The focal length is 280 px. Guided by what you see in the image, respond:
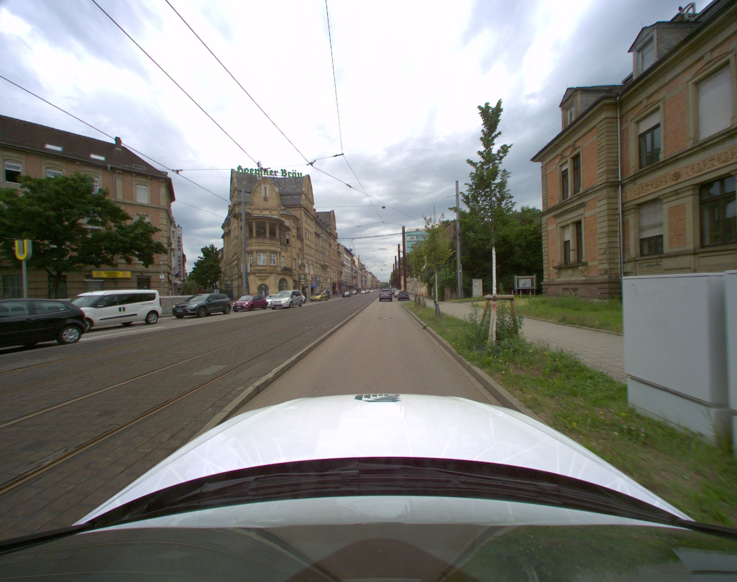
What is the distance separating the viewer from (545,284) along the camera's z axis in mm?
20322

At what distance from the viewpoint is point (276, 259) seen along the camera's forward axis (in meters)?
41.5

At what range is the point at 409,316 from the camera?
16.6 m

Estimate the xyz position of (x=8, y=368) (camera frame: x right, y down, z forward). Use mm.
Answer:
(-7500, 1599, 5656)

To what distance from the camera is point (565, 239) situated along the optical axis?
18.7 meters

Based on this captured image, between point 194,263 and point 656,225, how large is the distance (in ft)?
237

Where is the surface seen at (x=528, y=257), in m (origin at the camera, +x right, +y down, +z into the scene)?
(16.62, -3.44, 29.64)

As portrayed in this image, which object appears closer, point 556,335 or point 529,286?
point 556,335

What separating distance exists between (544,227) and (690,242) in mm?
9355

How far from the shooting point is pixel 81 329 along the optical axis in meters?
8.85

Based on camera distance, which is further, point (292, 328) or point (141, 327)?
point (141, 327)

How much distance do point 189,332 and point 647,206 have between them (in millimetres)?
21377

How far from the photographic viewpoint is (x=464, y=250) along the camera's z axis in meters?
30.7

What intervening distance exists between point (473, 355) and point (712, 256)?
1246cm

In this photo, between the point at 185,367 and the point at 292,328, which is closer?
the point at 185,367

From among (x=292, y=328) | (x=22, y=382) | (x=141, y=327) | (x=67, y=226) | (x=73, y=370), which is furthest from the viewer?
(x=67, y=226)

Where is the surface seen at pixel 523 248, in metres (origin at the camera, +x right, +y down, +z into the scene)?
(16.05, -4.36, 29.55)

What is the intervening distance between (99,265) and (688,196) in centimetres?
4046

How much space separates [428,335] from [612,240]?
41.3 feet

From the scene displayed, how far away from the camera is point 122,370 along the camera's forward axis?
5.25 metres

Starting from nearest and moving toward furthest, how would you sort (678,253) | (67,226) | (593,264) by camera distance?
1. (678,253)
2. (593,264)
3. (67,226)

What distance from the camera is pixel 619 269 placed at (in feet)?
47.9

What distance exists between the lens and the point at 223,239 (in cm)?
6896
